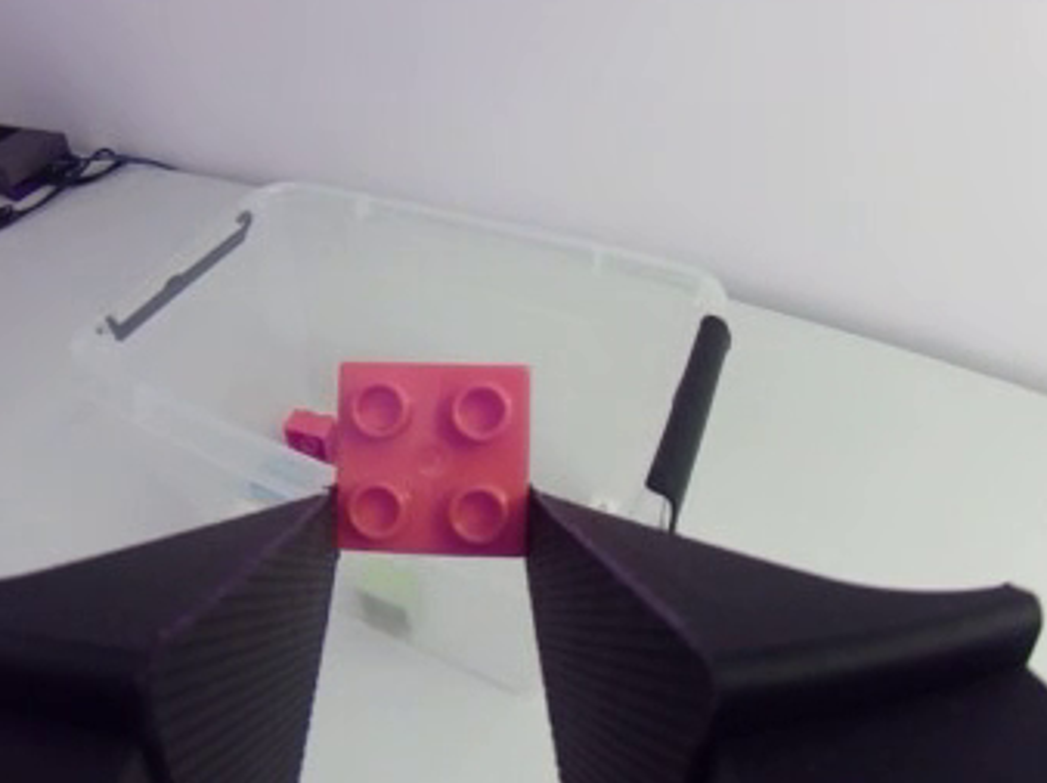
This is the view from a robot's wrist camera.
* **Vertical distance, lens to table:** 0.371 m
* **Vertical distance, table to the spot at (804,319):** 0.000 m
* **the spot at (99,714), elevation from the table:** 0.329 m
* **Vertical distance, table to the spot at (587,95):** 0.166 m
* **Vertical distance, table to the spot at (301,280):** 0.112 m
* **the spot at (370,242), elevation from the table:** 0.150 m
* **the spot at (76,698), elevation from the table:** 0.330 m
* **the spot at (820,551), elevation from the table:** 0.000 m
